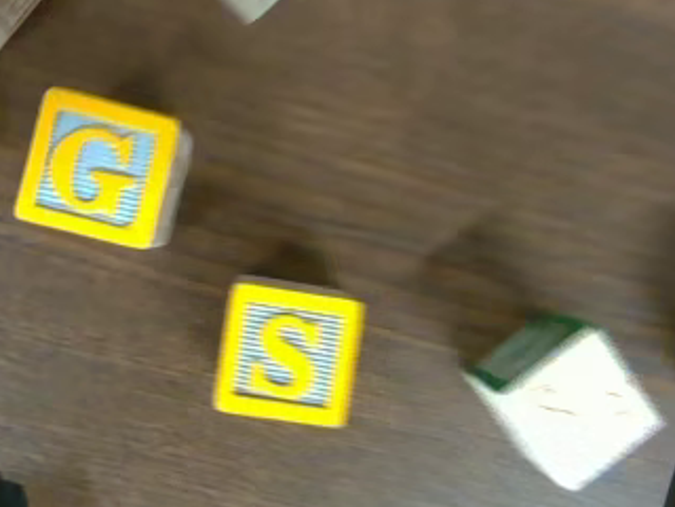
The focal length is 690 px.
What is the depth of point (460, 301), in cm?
19.8
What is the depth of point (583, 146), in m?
0.20
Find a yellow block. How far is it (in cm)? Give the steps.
Pixel: (292, 324)
Edges: (280, 420), (299, 286)
Span in the image = √((299 − 280)² + (420 − 286)²) = 135 px
True span ≈ 3.2 cm
Distance = focal length × true span ÷ span in the image = 690 × 3.2 ÷ 135 = 16.4 cm
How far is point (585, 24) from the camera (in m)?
0.20
